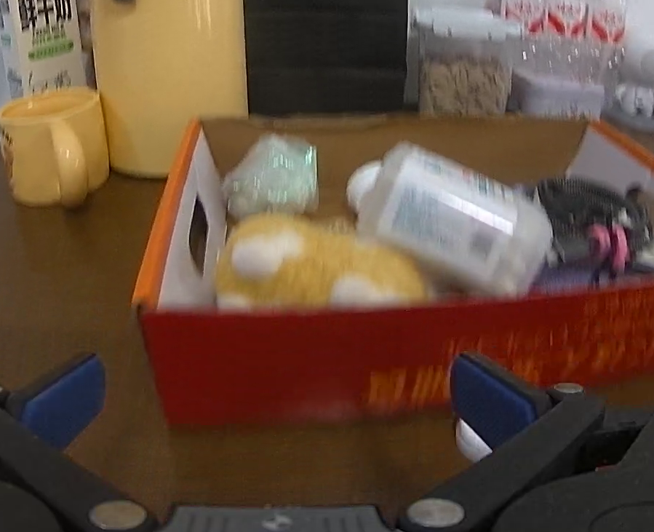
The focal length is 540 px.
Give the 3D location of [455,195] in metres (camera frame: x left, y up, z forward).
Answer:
(-0.056, 0.030, 0.228)

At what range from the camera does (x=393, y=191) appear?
0.754 ft

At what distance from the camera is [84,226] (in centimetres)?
38.4

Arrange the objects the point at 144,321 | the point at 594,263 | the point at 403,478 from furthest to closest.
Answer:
1. the point at 594,263
2. the point at 403,478
3. the point at 144,321

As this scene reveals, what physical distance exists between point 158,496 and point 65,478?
152mm

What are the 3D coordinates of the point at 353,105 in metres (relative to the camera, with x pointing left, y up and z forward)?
(-0.030, 0.172, 0.570)

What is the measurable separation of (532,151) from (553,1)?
30.5cm

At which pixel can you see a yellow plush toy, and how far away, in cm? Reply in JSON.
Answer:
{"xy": [312, 271], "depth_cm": 23.3}

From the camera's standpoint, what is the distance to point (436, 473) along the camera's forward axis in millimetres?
217

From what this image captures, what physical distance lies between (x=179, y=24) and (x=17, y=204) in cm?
20.7

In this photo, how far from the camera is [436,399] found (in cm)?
23.4

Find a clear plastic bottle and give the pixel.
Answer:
[456, 217]

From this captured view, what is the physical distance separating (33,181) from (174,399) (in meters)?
0.280

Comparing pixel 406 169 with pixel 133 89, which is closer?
pixel 406 169

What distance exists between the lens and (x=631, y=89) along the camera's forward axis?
2.113 ft

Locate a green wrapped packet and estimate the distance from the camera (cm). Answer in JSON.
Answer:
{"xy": [276, 176], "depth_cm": 34.3}

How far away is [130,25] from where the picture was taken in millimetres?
383

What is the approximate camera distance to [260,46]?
53.9 centimetres

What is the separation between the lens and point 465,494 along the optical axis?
0.224 feet

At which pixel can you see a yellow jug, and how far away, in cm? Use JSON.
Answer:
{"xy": [166, 12], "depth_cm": 38.3}

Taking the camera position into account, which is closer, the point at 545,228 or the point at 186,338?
the point at 186,338
